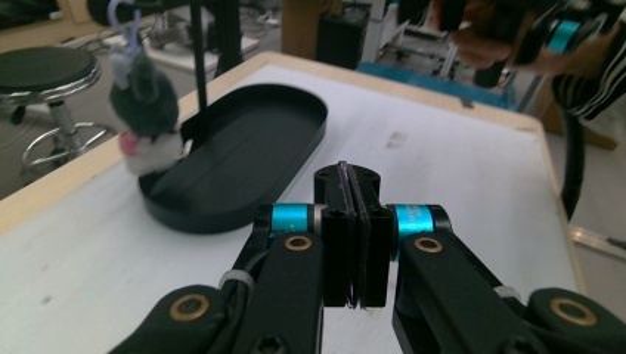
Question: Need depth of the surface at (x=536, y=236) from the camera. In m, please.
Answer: approximately 0.352 metres

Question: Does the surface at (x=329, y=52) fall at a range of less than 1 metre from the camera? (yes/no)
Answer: no

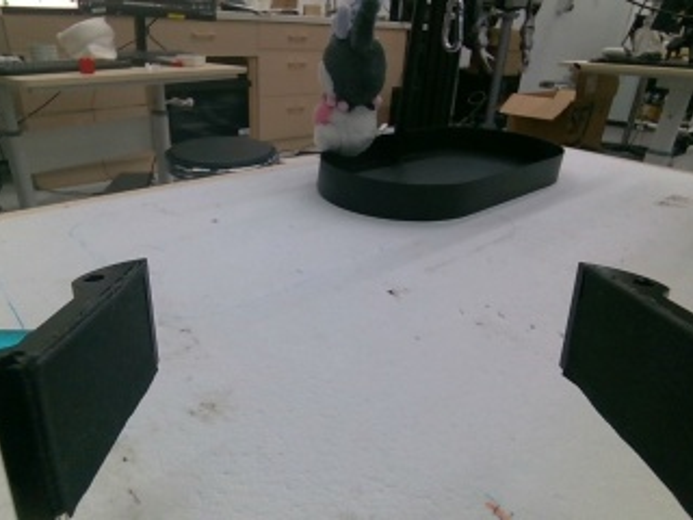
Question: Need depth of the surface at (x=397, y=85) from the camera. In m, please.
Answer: approximately 3.433 metres

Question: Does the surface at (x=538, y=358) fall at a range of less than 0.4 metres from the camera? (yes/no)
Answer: yes

